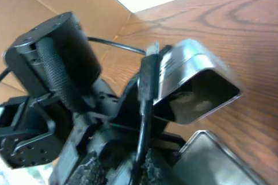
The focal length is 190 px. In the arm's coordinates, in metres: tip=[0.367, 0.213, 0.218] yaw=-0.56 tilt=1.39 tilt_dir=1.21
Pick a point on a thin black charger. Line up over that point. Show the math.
Thin black charger: at (141, 136)
Where the gripper would land: (133, 172)
Gap right in the picture ≈ 0.019 m
Gap up in the picture ≈ 0.007 m
Picture right, in the arm's axes = (cos(yaw), sin(yaw)) = (cos(-0.56), sin(-0.56)) = (0.847, -0.531)
Picture up, in the arm's axes = (-sin(yaw), cos(yaw)) = (0.531, 0.847)
Move = gap right · picture right + gap up · picture up = 0.019 · (0.847, -0.531) + 0.007 · (0.531, 0.847) = (0.020, -0.004) m
Target = tip + move = (0.367, 0.213) + (0.020, -0.004) = (0.387, 0.209) m
Distance to move = √(0.020² + (-0.004)²) = 0.02040 m
Lined up before moving (within 0.02 m)? 0.02040 ≥ 0.02, so no
